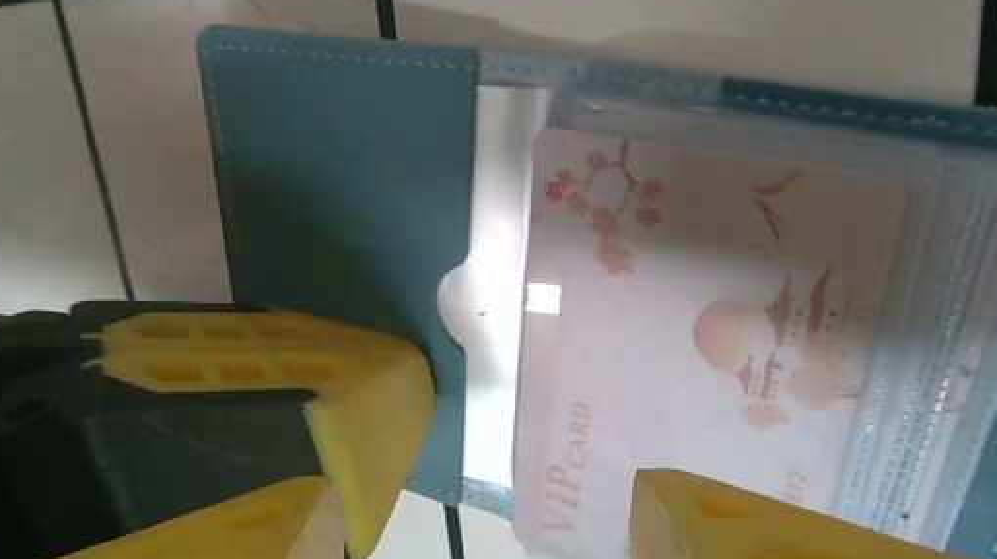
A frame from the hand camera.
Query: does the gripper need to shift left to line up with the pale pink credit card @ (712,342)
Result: No.
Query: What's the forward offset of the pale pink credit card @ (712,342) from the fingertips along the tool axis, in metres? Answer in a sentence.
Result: Ignoring sideways offset, the pale pink credit card @ (712,342) is ahead of the fingertips along the gripper's axis by 0.035 m.
